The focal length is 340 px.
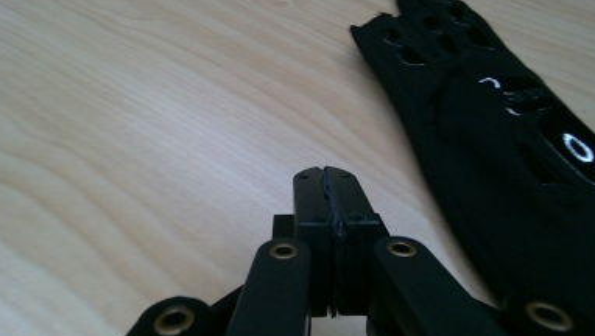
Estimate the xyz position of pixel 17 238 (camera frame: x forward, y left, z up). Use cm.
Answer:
(13.7, 11.6, -2.9)

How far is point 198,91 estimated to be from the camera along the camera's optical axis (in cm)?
18.5

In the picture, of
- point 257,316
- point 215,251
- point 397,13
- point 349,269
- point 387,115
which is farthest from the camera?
point 397,13

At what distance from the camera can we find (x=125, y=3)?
0.222m

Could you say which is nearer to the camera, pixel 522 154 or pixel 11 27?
pixel 522 154

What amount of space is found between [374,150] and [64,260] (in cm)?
14.6

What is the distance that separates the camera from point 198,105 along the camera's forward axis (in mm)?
180

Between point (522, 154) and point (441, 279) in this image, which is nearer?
point (441, 279)

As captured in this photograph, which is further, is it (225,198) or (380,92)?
(380,92)

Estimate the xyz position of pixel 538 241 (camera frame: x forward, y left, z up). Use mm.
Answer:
(137, -97, -30)

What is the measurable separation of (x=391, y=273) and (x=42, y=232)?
5.76 inches

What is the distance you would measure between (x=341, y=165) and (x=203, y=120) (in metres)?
0.075

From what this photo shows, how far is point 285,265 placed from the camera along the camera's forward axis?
64 millimetres

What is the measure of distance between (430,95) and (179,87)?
13.3cm

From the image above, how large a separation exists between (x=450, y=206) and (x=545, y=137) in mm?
67

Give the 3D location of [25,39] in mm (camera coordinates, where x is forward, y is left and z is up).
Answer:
(198, 162, 77)

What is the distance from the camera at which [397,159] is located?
6.70 inches

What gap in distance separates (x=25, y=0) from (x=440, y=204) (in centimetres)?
28.0

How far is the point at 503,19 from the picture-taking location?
0.784 feet

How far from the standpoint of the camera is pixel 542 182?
153 mm

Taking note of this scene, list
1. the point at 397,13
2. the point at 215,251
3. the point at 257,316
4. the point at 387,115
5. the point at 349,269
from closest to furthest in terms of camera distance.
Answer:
1. the point at 257,316
2. the point at 349,269
3. the point at 215,251
4. the point at 387,115
5. the point at 397,13

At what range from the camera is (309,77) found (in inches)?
7.72

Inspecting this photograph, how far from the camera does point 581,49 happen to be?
227 millimetres
